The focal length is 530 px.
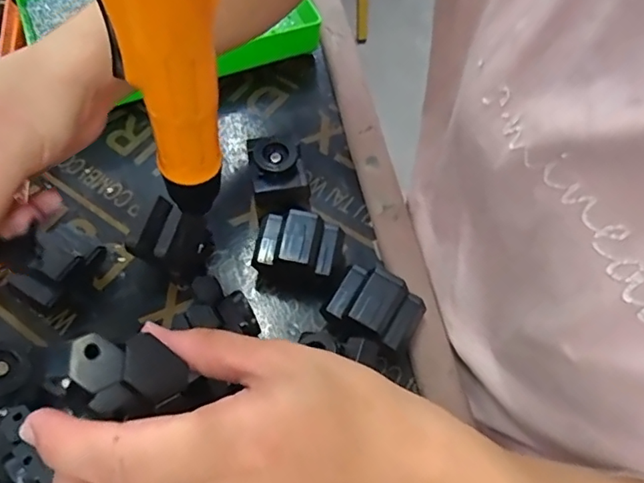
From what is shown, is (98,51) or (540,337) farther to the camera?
(540,337)

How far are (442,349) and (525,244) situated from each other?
11.4 cm

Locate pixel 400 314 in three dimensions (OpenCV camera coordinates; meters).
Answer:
(0.051, 0.047, 0.349)

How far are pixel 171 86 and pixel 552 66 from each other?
0.162m

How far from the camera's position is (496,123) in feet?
0.871

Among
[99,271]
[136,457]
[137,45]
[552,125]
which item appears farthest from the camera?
[99,271]

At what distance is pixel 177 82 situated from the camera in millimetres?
216

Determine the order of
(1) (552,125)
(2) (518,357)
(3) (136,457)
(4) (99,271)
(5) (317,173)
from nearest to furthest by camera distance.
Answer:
(3) (136,457) < (1) (552,125) < (2) (518,357) < (4) (99,271) < (5) (317,173)

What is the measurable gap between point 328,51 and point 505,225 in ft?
0.900

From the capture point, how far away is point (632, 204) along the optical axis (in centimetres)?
20.9

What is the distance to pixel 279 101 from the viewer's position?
470 mm

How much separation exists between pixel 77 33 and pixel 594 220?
245 millimetres

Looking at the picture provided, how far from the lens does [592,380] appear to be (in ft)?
0.780

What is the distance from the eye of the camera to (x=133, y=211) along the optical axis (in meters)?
0.412

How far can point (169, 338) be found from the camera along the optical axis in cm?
20.3

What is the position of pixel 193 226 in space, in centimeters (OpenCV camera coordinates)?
(-8.7, -1.0, 35.8)

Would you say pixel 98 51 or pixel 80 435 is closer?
pixel 80 435

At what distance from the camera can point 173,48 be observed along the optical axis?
202 mm

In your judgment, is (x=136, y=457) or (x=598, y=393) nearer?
(x=136, y=457)

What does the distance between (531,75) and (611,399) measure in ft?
0.475

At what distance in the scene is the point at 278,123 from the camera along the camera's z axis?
46.2cm

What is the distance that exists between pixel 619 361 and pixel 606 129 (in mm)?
91

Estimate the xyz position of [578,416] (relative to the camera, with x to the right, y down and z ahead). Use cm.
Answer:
(12.8, 8.8, 27.4)
